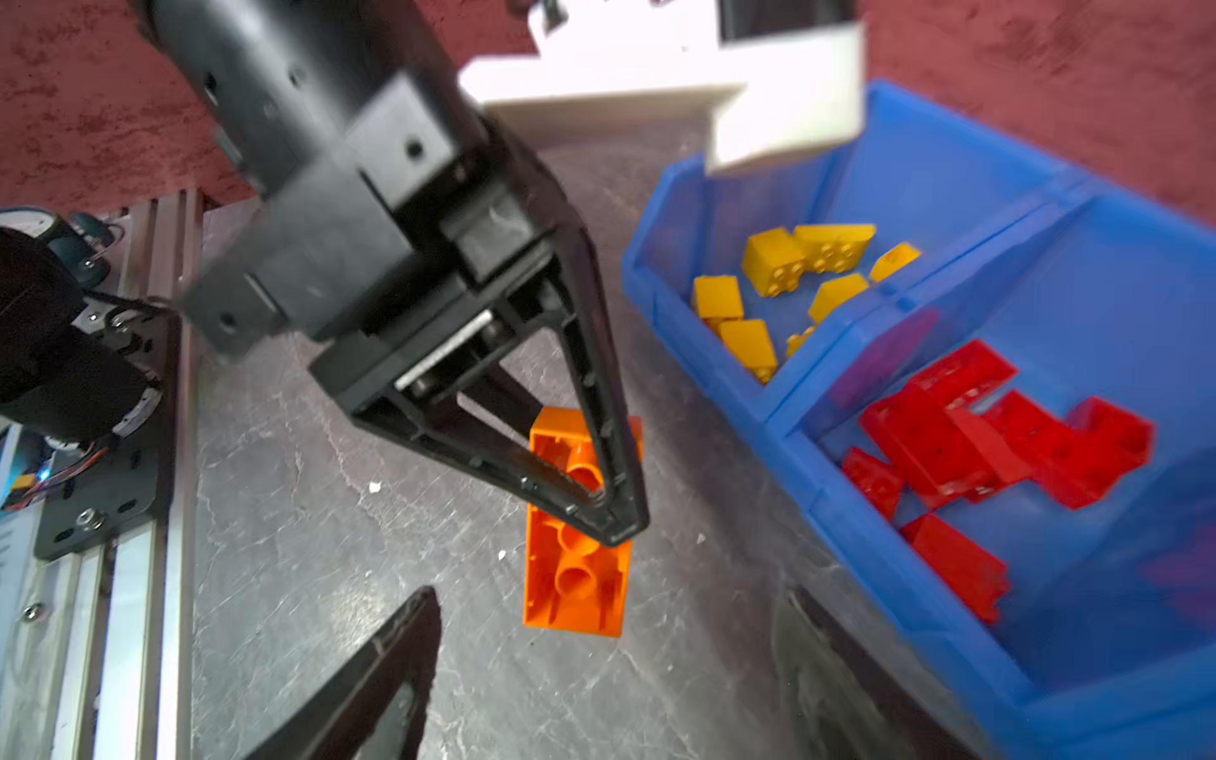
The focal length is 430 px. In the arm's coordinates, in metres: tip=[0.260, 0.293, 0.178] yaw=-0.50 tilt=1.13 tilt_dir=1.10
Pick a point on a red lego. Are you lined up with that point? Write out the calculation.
Red lego: pixel (969, 568)
Where the gripper would land if lowered vertically: (605, 644)
Error right in the image ~ 0.178 m
Error up in the image ~ 0.037 m
Image right, in the arm's axes = (cos(yaw), sin(yaw)) = (cos(-0.50), sin(-0.50)) = (0.878, -0.479)
Image up, in the arm's axes = (-sin(yaw), cos(yaw)) = (0.479, 0.878)
Move = error right * image right + error up * image up = 0.178 * (0.878, -0.479) + 0.037 * (0.479, 0.878) = (0.174, -0.053) m
Goal = tip + move = (0.260, 0.293) + (0.174, -0.053) = (0.434, 0.240) m
Distance to move = sqrt(0.174**2 + (-0.053)**2) = 0.182 m
Lined up (within 0.02 m)? 0.182 >= 0.02, so no
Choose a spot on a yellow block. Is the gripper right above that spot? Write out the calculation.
Yellow block: pixel (745, 334)
Where the gripper would land if lowered vertically: (605, 644)
Error right in the image ~ 0.097 m
Error up in the image ~ 0.184 m
Image right, in the arm's axes = (cos(yaw), sin(yaw)) = (cos(-0.50), sin(-0.50)) = (0.878, -0.479)
Image up, in the arm's axes = (-sin(yaw), cos(yaw)) = (0.479, 0.878)
Move = error right * image right + error up * image up = 0.097 * (0.878, -0.479) + 0.184 * (0.479, 0.878) = (0.173, 0.115) m
Goal = tip + move = (0.260, 0.293) + (0.173, 0.115) = (0.433, 0.408) m
Distance to move = sqrt(0.173**2 + 0.115**2) = 0.208 m
Lined up (within 0.02 m)? 0.208 >= 0.02, so no
